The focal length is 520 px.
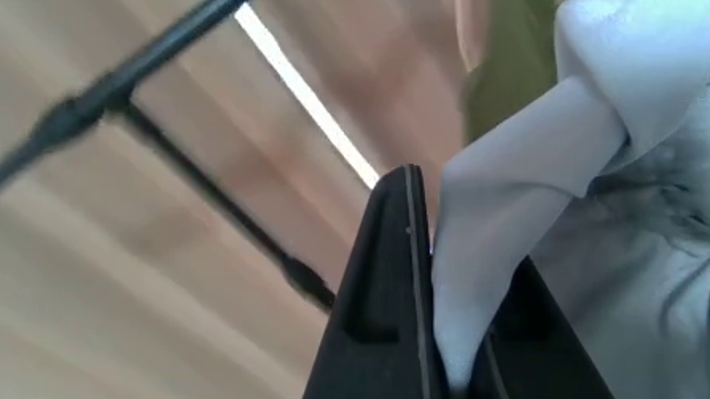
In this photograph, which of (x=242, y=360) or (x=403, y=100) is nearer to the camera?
(x=403, y=100)

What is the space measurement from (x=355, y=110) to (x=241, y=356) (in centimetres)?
59.0

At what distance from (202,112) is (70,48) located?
7.20 inches

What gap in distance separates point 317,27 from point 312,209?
321 millimetres

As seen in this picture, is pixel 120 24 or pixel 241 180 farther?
pixel 241 180

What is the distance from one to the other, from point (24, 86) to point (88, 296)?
1.280ft

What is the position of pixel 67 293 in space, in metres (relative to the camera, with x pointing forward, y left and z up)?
(0.902, 0.488, -0.160)

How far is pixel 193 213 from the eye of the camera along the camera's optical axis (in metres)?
0.885

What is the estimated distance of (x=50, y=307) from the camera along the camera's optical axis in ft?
2.975

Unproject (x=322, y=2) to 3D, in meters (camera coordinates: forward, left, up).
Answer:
(0.743, 0.046, 0.282)

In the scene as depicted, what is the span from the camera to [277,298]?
1034 millimetres

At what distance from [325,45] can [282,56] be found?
66 mm

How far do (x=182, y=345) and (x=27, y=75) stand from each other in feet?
1.888

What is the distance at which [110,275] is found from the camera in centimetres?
90.8

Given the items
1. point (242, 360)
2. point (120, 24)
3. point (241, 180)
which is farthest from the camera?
point (242, 360)

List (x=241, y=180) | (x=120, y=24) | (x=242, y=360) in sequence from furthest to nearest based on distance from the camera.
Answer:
(x=242, y=360)
(x=241, y=180)
(x=120, y=24)

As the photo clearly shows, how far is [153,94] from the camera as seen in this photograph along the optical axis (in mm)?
747

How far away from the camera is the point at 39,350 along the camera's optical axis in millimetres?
951

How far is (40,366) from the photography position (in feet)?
3.188

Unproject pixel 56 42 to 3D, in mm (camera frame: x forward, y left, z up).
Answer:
(675, 375, 199)

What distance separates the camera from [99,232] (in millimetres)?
859

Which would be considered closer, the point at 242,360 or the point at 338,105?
the point at 338,105

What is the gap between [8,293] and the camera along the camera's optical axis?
2.861 ft
